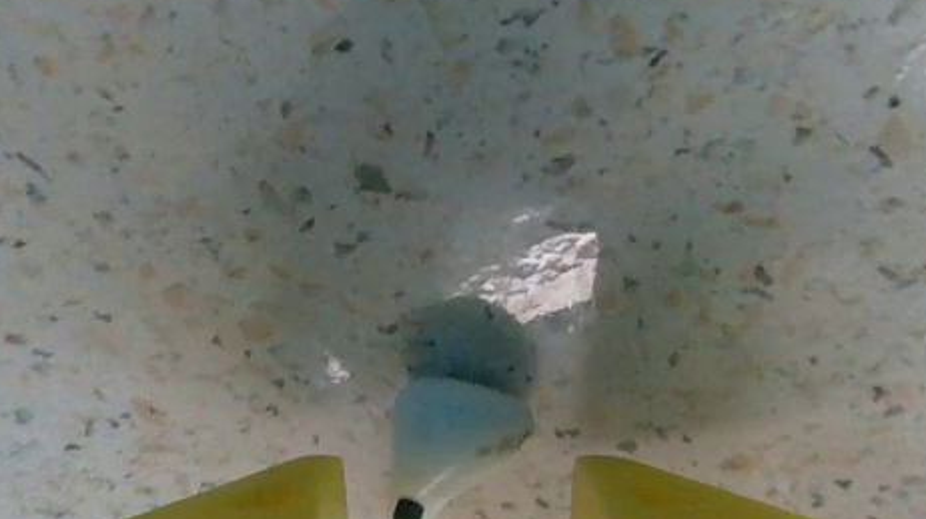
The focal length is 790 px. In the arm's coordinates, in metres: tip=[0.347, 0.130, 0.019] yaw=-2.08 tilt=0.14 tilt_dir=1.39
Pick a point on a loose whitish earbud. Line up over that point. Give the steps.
Loose whitish earbud: pixel (453, 429)
Where the gripper would land: (457, 493)
Offset right in the picture ≈ -0.001 m
Offset up in the picture ≈ 0.010 m
Picture right, in the arm's axes = (cos(yaw), sin(yaw)) = (cos(-2.08), sin(-2.08)) = (-0.487, -0.873)
Picture up, in the arm's axes = (-sin(yaw), cos(yaw)) = (0.873, -0.487)
Move = offset right × picture right + offset up × picture up = -0.001 × (-0.487, -0.873) + 0.010 × (0.873, -0.487) = (0.009, -0.004) m
Goal = tip + move = (0.347, 0.130) + (0.009, -0.004) = (0.356, 0.126) m
Distance to move = √(0.009² + (-0.004)²) = 0.010 m
Already lined up (within 0.02 m)? 0.010 < 0.02, so yes
